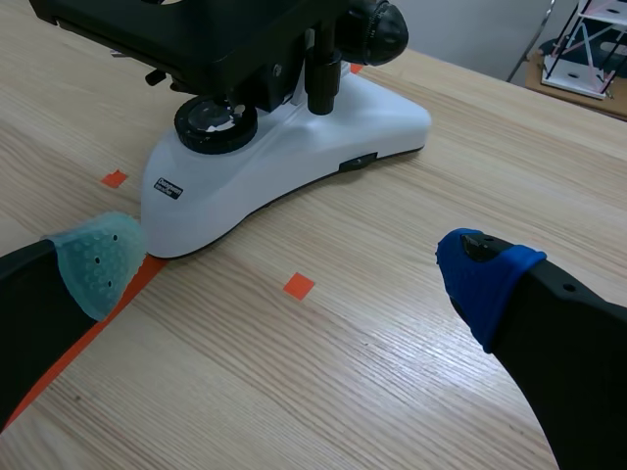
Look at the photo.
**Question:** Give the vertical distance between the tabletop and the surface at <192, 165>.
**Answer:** 2.6 in.

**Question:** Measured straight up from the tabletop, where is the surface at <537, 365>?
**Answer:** 7.9 in.

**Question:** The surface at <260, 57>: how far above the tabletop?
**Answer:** 6.8 in.

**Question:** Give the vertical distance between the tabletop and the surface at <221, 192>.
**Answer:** 2.3 in.

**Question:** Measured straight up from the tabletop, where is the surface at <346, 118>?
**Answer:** 2.2 in.

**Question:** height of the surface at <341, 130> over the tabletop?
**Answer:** 2.0 in.

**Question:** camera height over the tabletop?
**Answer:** 11.1 in.

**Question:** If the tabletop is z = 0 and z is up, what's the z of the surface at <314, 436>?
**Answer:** 0.0 in.

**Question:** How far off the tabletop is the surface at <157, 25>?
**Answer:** 7.2 in.

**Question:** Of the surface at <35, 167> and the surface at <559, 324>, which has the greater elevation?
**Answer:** The surface at <559, 324>.

